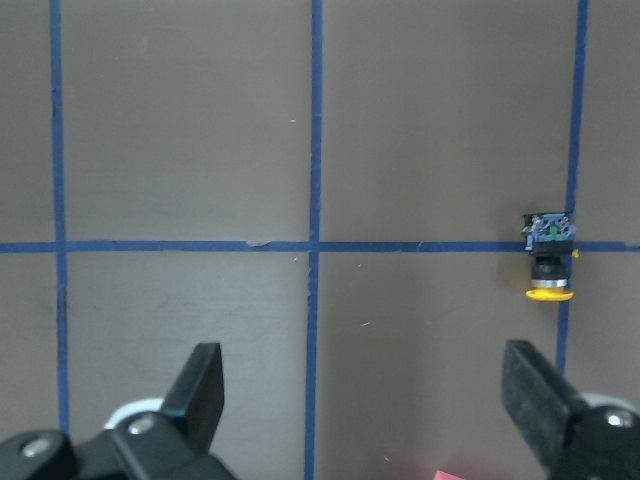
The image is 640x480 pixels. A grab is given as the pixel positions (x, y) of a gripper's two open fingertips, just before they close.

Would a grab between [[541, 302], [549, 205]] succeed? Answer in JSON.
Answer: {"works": true}

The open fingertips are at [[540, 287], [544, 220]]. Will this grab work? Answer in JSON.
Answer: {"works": false, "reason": "too_narrow"}

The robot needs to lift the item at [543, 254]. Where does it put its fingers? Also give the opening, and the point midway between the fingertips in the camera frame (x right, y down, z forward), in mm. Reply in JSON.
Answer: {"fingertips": [[537, 302], [547, 205]], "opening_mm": 90, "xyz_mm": [198, 15, 431]}

